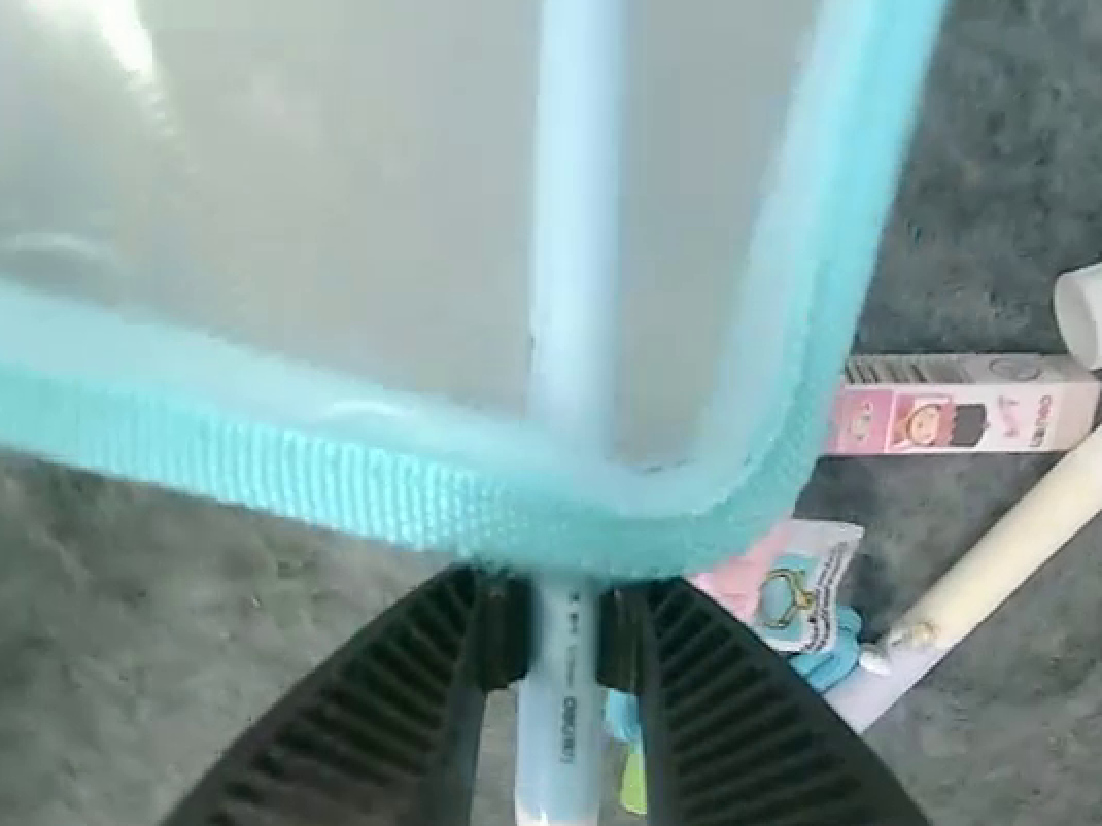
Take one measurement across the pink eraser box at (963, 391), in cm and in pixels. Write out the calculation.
Actual size ≈ 2.0 cm
Opposite edges: (963, 355), (963, 452)
Size in pixels = 452 - 355 = 97 px
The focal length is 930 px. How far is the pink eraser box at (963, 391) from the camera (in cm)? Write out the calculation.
Depth = focal length · actual size / size in pixels = 930 · 2.0 / 97 = 19.2 cm
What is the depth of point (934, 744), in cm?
23.4
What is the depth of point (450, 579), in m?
0.119
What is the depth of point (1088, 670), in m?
0.225
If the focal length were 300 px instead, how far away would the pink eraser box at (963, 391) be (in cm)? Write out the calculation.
Depth = focal length · actual size / size in pixels = 300 · 2.0 / 97 = 6.2 cm
